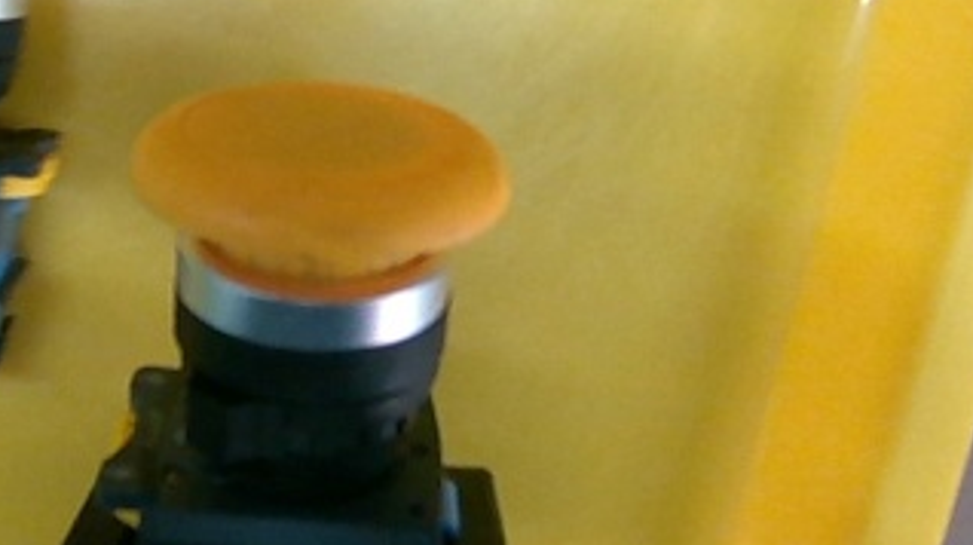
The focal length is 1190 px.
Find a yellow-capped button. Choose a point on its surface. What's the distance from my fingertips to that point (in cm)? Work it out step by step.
Where the fingertips would meet: pixel (303, 540), depth ≈ 16.4 cm
Yellow-capped button: pixel (307, 182), depth ≈ 12.6 cm
Forward = object depth − fingertip depth = 12.6 − 16.4 = -3.8 cm
Right of the fingertips ≈ 0.3 cm
Down from the fingertips ≈ -5.2 cm
Straight-line distance = √(forward² + right² + down²) = √((-3.8)² + 0.3² + (-5.2)²) = 6.4 cm
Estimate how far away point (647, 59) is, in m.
0.214
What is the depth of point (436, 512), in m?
0.127
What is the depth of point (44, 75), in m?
0.200
